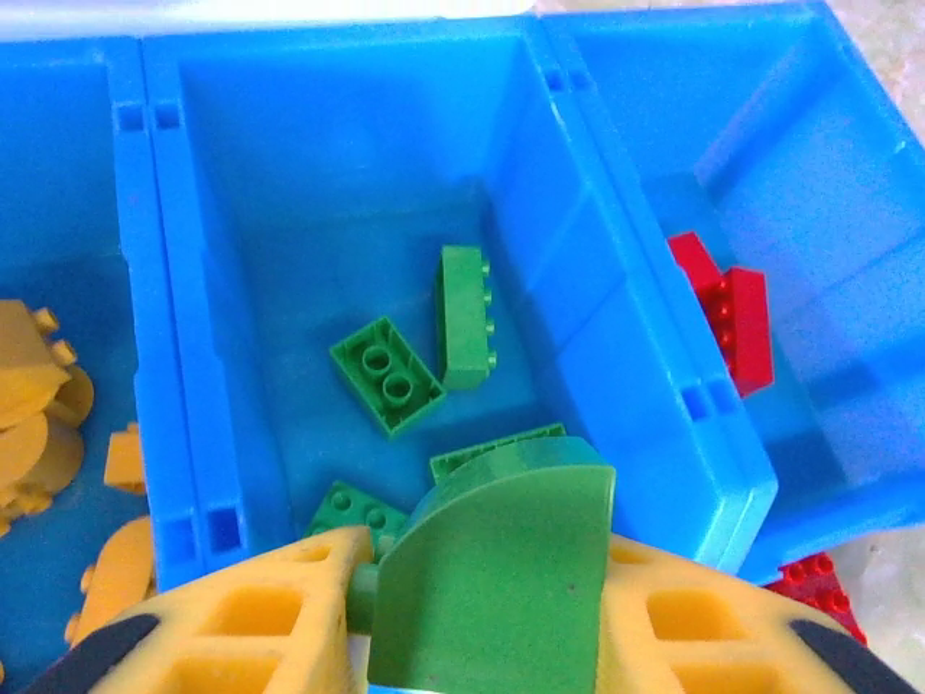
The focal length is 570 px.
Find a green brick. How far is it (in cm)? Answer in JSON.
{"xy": [344, 506], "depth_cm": 23.4}
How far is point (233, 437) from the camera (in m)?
0.152
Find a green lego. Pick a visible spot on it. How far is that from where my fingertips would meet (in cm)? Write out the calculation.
Where the fingertips would meet: pixel (469, 524), depth ≈ 9.5 cm
Green lego: pixel (464, 324), depth ≈ 26.2 cm
Forward = object depth - fingertip depth = 26.2 - 9.5 = 16.7 cm
Right of the fingertips ≈ 0.0 cm
Down from the fingertips ≈ -4.0 cm
Distance = √(forward² + right² + down²) = √(16.7² + 0.0² + (-4.0)²) = 17.2 cm
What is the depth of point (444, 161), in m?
0.284
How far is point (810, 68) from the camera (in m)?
0.276
